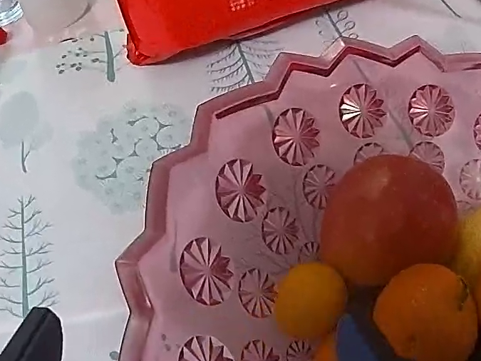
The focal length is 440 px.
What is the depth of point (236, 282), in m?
0.194
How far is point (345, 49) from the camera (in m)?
0.209
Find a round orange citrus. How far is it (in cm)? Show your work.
Pixel: (312, 292)
Edges: (303, 339), (318, 261)
Size in the image = sqrt((318 - 303)^2 + (339 - 261)^2) = 79 px
True size ≈ 3.4 cm
Distance from the camera = focal length * true size / size in the image = 440 * 3.4 / 79 = 18.9 cm
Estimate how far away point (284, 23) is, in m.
0.332
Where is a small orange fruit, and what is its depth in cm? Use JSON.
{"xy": [427, 311], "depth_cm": 13.4}
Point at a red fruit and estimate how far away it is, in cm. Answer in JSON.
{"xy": [392, 211], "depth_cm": 16.7}
